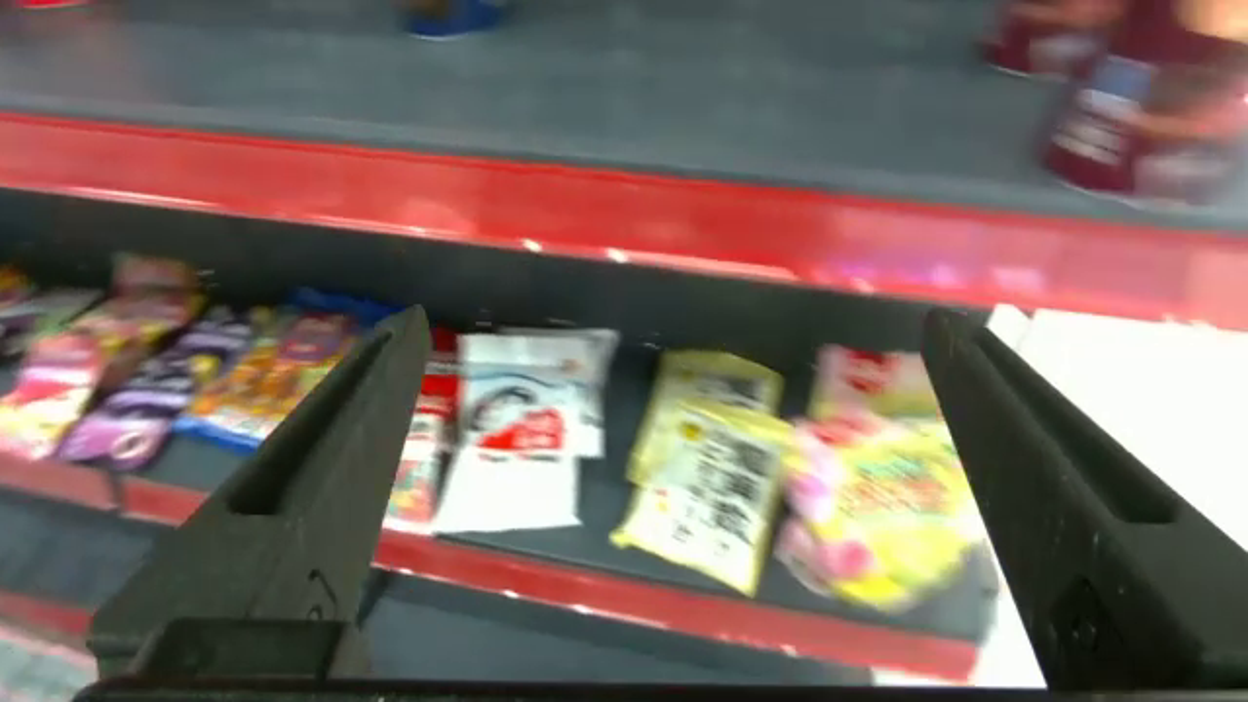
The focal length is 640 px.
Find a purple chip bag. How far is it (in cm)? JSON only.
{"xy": [119, 435], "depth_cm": 69.7}
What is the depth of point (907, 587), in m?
0.563
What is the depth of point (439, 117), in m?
0.310
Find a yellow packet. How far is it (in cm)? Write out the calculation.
Location: (699, 517)
Endpoints: (652, 465), (775, 511)
Span in the image = √((775 − 652)² + (511 − 465)²) = 131 px
True span ≈ 12.7 cm
Depth = focal length × true span / span in the image = 640 × 12.7 / 131 = 62.0 cm
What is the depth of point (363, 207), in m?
0.299
